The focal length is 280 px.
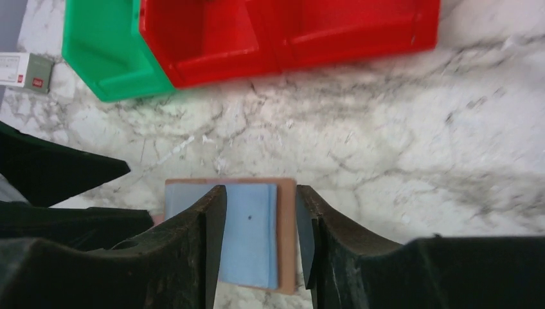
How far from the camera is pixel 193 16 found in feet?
1.012

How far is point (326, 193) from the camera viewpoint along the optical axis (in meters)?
0.247

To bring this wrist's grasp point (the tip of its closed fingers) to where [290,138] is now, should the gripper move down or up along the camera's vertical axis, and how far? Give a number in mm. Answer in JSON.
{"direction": "up", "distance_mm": 36}

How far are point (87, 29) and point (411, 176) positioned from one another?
14.94 inches

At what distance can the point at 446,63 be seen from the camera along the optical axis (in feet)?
0.707

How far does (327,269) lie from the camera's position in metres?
0.097

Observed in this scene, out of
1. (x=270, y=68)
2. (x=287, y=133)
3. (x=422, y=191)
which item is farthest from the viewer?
(x=287, y=133)

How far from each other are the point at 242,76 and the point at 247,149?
0.072m

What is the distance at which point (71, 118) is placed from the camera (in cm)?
42.0

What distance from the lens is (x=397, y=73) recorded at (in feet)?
0.755

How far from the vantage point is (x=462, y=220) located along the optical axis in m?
0.203

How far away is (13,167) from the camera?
199mm

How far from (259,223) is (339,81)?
150 mm

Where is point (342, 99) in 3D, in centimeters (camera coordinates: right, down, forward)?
(6.0, -5.1, 24.8)

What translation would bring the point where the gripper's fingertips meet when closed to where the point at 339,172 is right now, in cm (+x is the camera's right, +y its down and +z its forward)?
(6.3, -0.5, 9.5)

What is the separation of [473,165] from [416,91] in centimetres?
7.0

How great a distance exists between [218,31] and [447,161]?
10.30 inches

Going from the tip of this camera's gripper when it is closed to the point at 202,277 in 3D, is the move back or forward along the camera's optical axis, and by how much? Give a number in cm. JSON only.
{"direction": "back", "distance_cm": 3.8}

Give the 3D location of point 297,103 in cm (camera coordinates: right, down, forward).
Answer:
(2.2, -5.1, 26.6)

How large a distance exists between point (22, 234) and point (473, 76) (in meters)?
0.309

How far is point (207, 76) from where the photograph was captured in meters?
0.270

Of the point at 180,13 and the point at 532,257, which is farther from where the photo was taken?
the point at 180,13

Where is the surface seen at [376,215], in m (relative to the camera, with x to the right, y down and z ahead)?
(0.084, 0.048, 0.228)

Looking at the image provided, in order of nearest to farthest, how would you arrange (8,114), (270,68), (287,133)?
1. (270,68)
2. (287,133)
3. (8,114)

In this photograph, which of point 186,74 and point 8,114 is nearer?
point 186,74

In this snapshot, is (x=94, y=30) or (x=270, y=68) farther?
(x=94, y=30)

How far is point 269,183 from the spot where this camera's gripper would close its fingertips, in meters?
0.114
